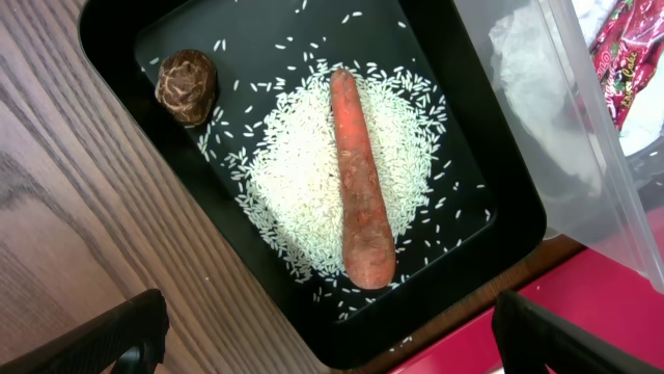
> How far does the camera sit from pixel (285, 112) (centimeters)?
22.6 cm
> Say the depth of pixel (532, 185). Report lengths in centimeters.
22.4 cm
> Who is nearer to the camera, pixel (604, 143) or pixel (421, 99)?
pixel (604, 143)
> I need to know: is pixel (63, 226) over 30 cm from the camera?
no
> I'm checking: pixel (142, 50) further than 30 cm from the camera?
no
> Camera-to-pixel (483, 172) range (centimeters)?
25.9 cm
